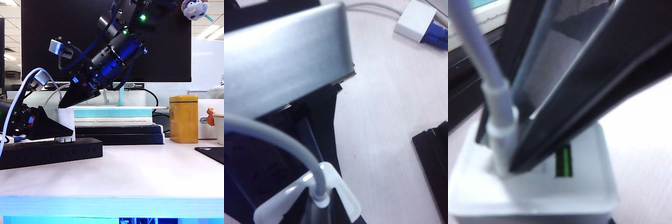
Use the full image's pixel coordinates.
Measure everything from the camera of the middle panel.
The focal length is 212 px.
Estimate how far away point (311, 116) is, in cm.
12.2
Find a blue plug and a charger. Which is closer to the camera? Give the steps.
Blue plug: pixel (435, 36), depth ~ 25.4 cm
Charger: pixel (280, 205), depth ~ 9.5 cm
Depths: 9.5 < 25.4
Closer to the camera: charger
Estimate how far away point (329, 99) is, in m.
0.13
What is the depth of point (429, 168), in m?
0.20
